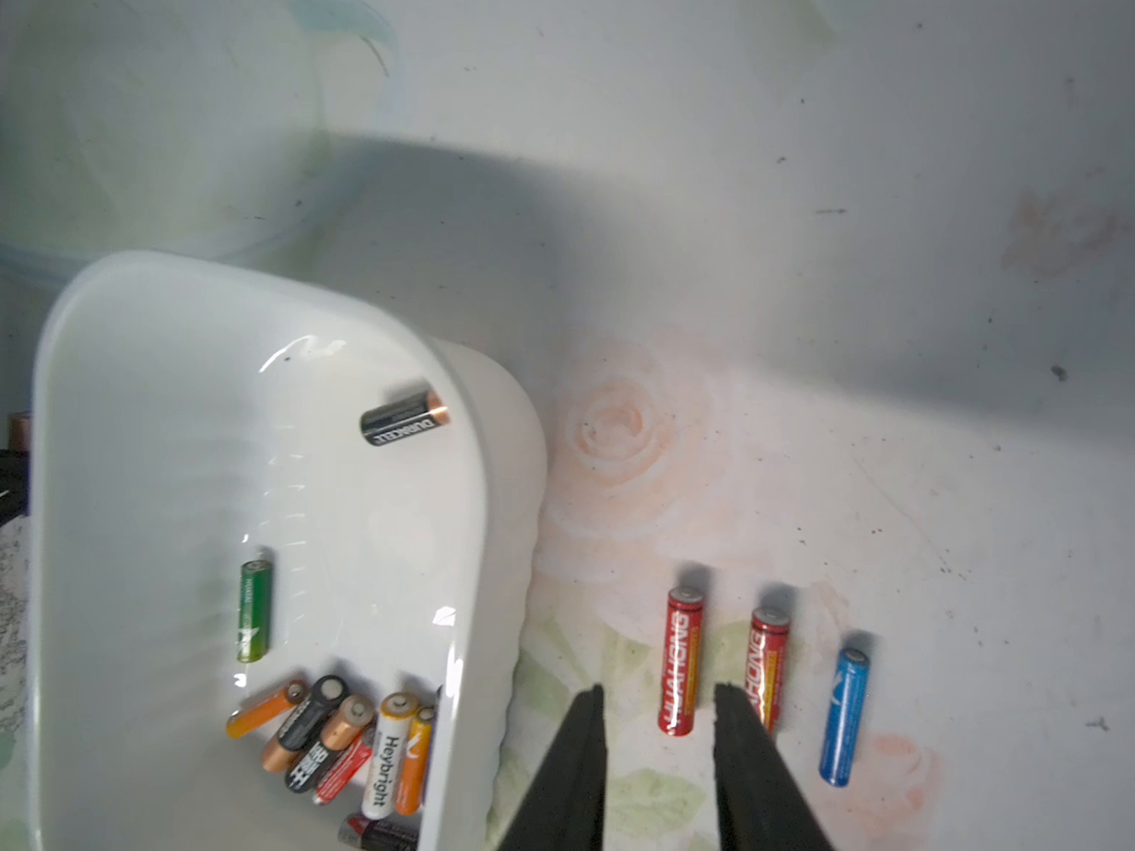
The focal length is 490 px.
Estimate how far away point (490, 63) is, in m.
0.18
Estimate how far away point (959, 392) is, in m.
0.16
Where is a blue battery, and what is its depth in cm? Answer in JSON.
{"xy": [852, 669], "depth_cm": 16.7}
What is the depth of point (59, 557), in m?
0.17
